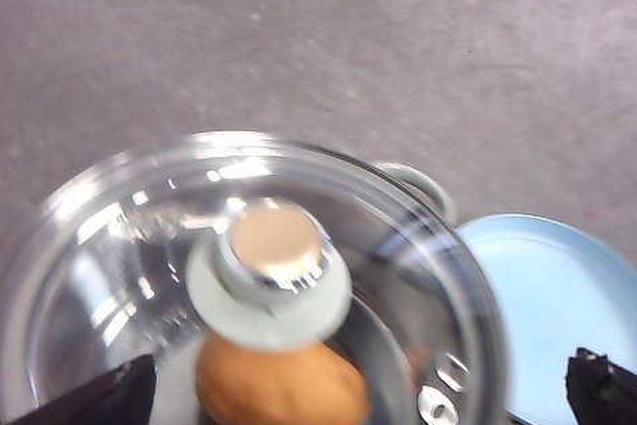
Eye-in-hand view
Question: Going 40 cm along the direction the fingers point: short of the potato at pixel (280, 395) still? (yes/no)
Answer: no

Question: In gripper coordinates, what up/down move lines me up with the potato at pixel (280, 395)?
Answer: down 10.7 cm

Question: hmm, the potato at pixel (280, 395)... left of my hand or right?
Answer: left

